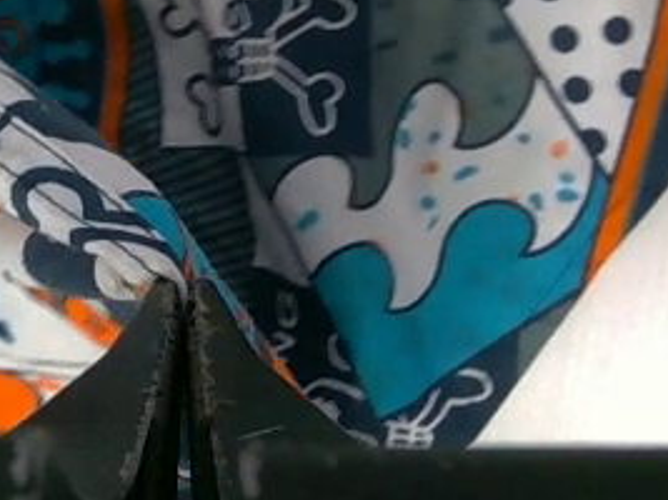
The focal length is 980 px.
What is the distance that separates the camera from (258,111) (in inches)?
16.38

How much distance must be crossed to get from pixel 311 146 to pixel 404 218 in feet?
0.156

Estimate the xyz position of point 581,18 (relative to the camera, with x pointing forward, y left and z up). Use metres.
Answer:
(0.381, -0.091, 0.086)

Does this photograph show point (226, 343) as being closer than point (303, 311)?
Yes

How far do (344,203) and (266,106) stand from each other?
5.2cm

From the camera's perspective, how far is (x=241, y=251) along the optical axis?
0.422 metres

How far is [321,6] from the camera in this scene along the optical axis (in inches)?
15.93

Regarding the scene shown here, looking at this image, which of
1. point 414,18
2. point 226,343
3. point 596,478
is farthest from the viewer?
point 414,18

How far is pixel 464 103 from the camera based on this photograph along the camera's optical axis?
0.395 meters

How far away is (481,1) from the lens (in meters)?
0.389

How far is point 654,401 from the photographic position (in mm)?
398

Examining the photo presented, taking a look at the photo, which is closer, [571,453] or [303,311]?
[571,453]

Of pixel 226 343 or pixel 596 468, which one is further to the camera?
pixel 226 343

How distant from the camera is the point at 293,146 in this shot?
413mm

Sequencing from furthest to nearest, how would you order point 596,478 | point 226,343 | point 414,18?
point 414,18
point 226,343
point 596,478

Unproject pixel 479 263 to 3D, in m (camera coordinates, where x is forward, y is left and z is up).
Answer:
(0.400, -0.055, -0.004)

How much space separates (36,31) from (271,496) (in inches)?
16.56

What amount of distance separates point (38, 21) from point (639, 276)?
0.268 m

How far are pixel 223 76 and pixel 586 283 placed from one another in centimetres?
16.5

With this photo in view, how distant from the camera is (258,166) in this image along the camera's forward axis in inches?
16.50

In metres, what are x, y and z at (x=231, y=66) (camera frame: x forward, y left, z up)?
(0.417, 0.043, 0.078)

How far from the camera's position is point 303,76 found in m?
0.409

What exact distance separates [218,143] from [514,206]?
123mm
